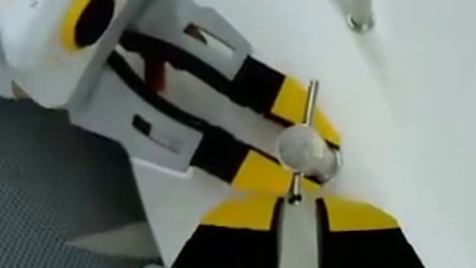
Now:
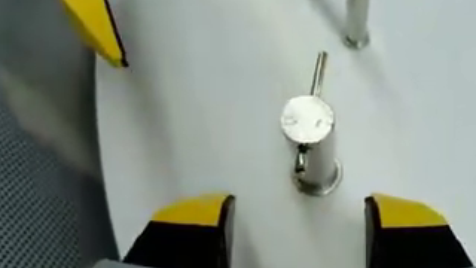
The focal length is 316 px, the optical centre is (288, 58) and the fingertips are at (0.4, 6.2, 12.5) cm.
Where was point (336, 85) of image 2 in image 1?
[338, 76]
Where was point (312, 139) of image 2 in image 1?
[303, 168]
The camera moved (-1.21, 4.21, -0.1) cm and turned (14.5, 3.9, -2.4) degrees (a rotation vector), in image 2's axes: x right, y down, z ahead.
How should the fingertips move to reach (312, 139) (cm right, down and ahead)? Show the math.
Match in image 1: (303, 168)
Lens distortion: small
Corrected for the turn = (303, 168) rotated by (-14.5, -3.9, 2.4) degrees = (275, 269)
Disparity in y = 269 - 139 = 130 px
Pixels from centre = 269 - 58 = 211 px
Depth = (focal length × move down - pixels from centre × move ahead) / disparity = (316 × 4.21 - 211 × (-0.1)) / 130 = (1330.36 - (-21.1)) / 130 = 1351.46 / 130 = 10.4 cm
Right of the camera = (x - centre x) × depth / focal length = (312 - 288) × 10.4 / 316 = 0.8 cm
Down from the camera = (y - centre y) × depth / focal length = (139 - 58) × 10.4 / 316 = 2.7 cm
From the fingertips = (right, down, depth) - fingertips = (0.8, 2.7, 10.4) - (0.4, 6.2, 12.5) = (0.4, -3.5, -2.1) cm
Would the fingertips close on that exact spot? no
